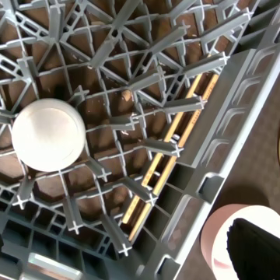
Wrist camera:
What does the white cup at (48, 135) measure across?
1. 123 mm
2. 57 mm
2

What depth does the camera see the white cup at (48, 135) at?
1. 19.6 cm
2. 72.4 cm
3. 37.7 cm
1

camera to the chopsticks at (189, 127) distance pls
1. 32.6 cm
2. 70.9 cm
1

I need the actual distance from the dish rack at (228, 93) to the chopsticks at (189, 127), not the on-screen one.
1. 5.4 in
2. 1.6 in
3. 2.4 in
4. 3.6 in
3

